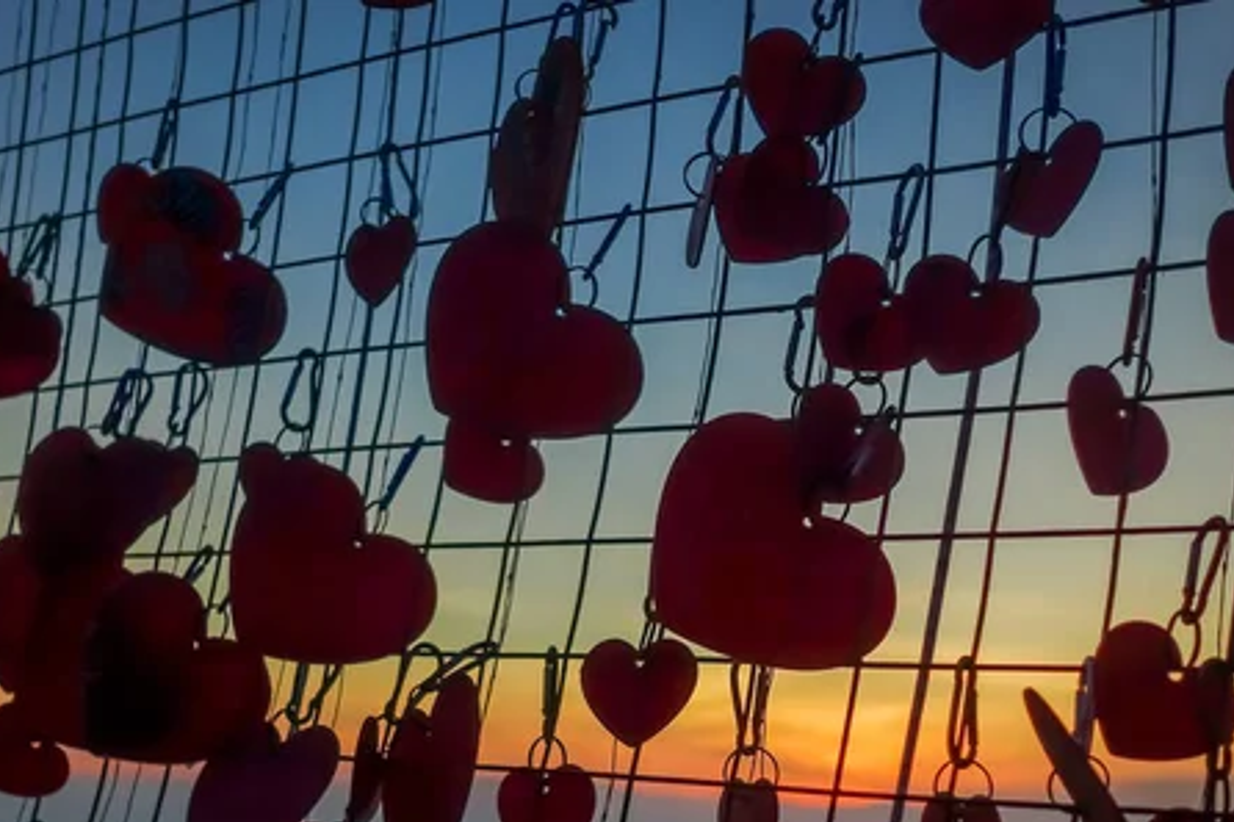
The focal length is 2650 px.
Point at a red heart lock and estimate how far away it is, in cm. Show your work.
Location: (762, 546)
Edge pixels: (682, 449), (850, 662)
Size in pixels = sqrt((850 - 682)**2 + (662 - 449)**2) = 271 px
True size ~ 8.9 cm
Depth = focal length * true size / size in pixels = 2650 * 8.9 / 271 = 87.0 cm
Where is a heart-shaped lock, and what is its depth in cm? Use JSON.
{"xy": [255, 798], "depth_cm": 95.8}
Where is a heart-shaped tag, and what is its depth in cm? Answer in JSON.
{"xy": [430, 781], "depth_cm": 98.3}
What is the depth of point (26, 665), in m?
1.021
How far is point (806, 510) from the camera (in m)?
0.878
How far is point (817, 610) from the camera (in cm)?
86.8
